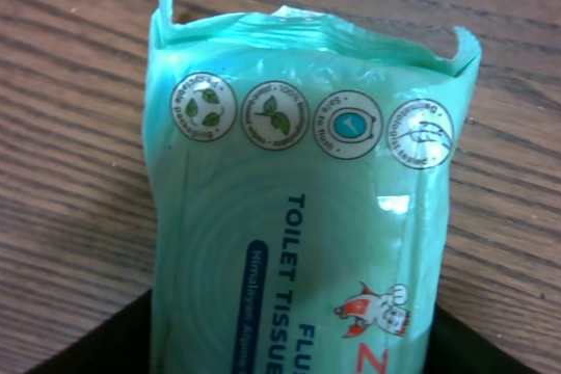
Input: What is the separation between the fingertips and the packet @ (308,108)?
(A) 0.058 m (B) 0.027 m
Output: A
